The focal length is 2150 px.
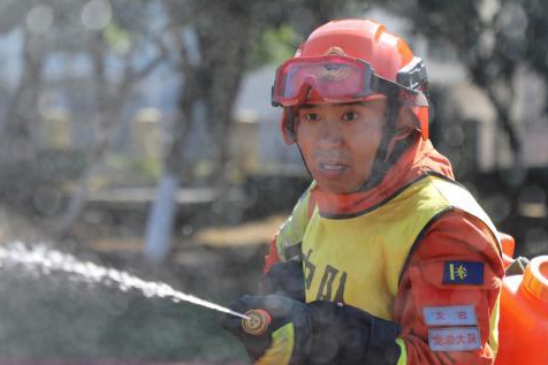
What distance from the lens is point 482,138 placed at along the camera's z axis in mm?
40547

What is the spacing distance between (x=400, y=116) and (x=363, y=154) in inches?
5.9

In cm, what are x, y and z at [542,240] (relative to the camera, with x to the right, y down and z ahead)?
(374, 80, 2987)

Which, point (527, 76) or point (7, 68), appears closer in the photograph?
point (527, 76)

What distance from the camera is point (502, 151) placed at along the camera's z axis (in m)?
40.5

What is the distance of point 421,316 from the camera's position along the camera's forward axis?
172 inches

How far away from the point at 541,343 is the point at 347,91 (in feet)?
2.34

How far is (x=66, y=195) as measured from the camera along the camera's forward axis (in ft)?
124

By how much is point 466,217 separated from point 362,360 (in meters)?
0.47

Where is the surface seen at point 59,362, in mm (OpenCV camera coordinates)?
(-1736, 1452, 17419)

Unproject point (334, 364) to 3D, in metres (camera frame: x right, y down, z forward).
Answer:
(0.12, 0.35, 4.19)

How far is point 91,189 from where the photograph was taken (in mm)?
38542

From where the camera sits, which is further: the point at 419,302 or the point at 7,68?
the point at 7,68

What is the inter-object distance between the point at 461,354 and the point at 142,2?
19901 mm

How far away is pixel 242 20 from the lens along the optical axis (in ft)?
75.3

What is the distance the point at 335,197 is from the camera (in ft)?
16.1

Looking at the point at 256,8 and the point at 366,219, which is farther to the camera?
the point at 256,8

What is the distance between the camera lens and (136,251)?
28.6 meters

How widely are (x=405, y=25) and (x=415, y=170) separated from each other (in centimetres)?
1862

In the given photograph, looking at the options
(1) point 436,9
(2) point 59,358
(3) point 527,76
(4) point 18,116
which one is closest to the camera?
(2) point 59,358

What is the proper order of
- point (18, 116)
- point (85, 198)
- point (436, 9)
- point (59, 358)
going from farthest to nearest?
point (18, 116), point (85, 198), point (436, 9), point (59, 358)

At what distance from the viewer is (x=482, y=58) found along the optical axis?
2682 cm

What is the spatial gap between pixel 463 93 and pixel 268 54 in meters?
23.6
